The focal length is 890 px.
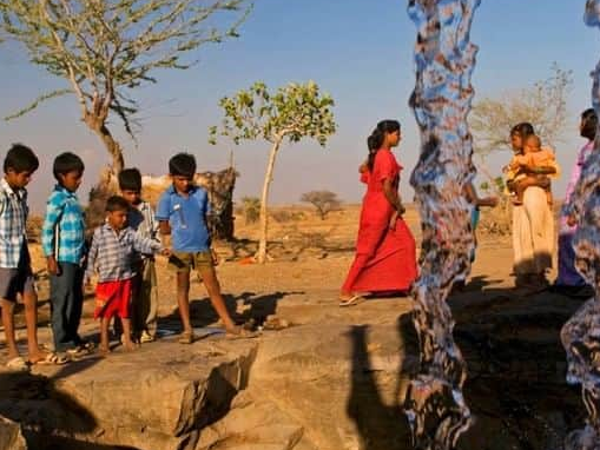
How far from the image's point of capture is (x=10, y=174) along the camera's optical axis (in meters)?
5.77

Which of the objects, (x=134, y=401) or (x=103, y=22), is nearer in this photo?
(x=134, y=401)

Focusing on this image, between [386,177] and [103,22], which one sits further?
[103,22]

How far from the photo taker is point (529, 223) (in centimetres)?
713

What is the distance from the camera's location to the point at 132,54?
1452 cm

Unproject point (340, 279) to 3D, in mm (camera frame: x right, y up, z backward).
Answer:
(504, -696, -11194)

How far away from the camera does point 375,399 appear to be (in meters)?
5.72

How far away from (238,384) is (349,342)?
0.78 meters

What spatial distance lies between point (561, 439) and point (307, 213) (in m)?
31.4

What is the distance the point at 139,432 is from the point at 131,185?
2.08 metres

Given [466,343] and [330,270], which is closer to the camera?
[466,343]

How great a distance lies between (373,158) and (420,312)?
5.72 feet

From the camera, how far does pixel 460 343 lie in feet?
18.9

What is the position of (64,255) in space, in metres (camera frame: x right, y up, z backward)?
(-1.64, -0.21, -6.11)

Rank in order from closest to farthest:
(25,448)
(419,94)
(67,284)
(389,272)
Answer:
(25,448), (419,94), (67,284), (389,272)

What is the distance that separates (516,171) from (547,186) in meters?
0.31

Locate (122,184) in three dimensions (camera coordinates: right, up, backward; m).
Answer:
(-1.33, 0.30, -6.57)

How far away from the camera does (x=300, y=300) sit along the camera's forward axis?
7894 millimetres

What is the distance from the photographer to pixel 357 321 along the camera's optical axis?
6484mm

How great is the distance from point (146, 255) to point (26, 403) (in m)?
1.78

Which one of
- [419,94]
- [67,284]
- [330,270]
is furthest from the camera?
[330,270]

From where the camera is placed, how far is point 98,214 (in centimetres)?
1381

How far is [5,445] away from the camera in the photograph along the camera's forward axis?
4.15 meters
